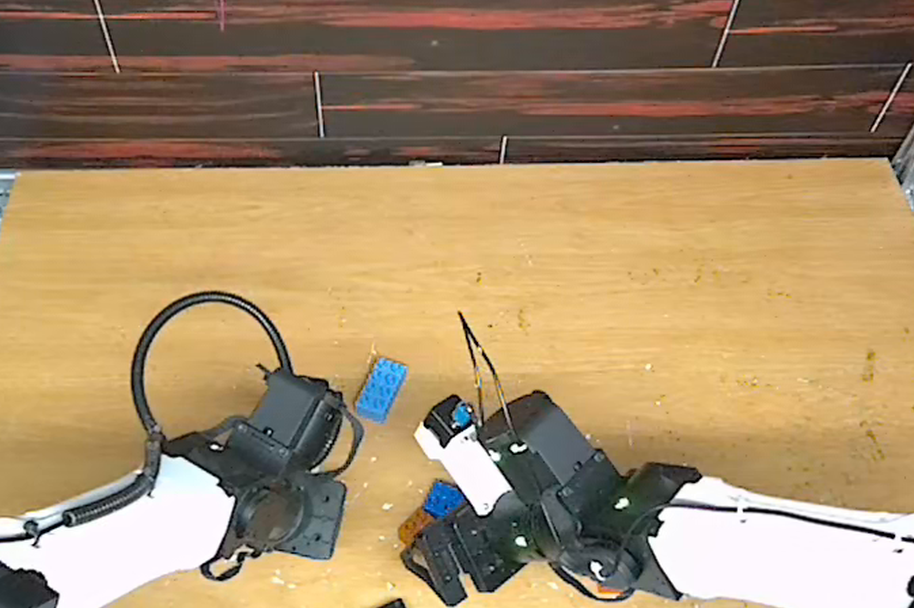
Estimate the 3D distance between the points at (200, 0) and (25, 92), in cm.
27.7
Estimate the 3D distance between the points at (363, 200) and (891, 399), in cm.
62.4
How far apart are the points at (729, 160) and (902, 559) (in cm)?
83.1
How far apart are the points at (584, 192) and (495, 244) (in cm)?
13.6
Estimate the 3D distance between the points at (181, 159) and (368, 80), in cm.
26.7
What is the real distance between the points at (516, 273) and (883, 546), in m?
0.653
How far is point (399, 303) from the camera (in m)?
1.114
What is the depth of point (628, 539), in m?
0.631
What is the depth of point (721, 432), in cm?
102.4
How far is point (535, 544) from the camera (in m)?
0.743
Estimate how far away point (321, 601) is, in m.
0.902
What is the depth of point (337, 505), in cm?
82.8
